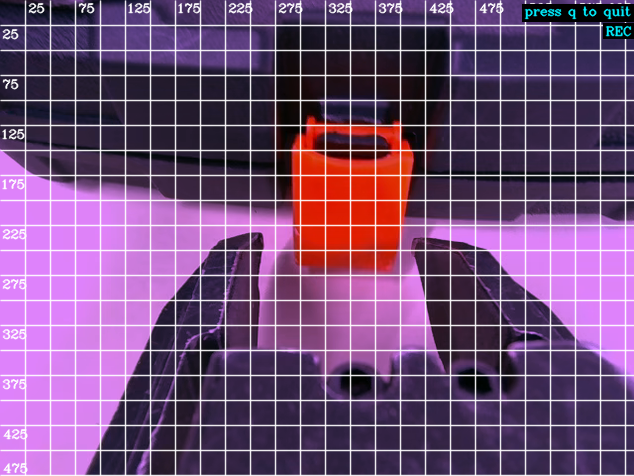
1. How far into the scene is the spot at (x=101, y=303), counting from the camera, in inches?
4.7 inches
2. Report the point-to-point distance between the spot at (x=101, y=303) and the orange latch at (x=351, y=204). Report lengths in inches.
3.2 inches
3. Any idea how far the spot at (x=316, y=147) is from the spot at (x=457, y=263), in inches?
1.7 inches
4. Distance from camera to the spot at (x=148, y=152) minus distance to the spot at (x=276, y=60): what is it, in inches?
0.8 inches
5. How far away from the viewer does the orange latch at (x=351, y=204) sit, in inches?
3.7 inches
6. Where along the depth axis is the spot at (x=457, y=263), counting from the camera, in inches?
3.5 inches
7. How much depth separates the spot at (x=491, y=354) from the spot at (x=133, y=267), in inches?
2.3 inches
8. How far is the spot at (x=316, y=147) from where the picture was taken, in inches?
3.6 inches
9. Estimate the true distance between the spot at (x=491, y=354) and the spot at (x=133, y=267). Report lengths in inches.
4.1 inches
